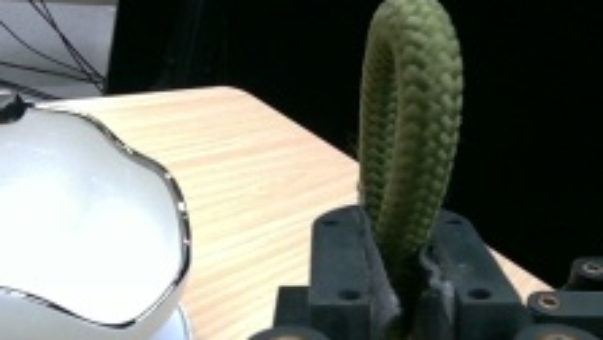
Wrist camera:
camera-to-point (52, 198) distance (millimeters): 308
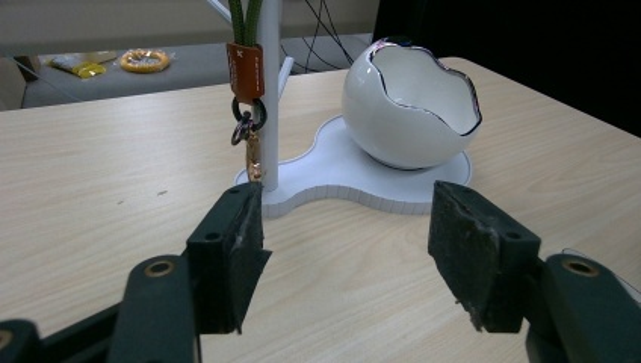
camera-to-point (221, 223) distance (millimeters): 77
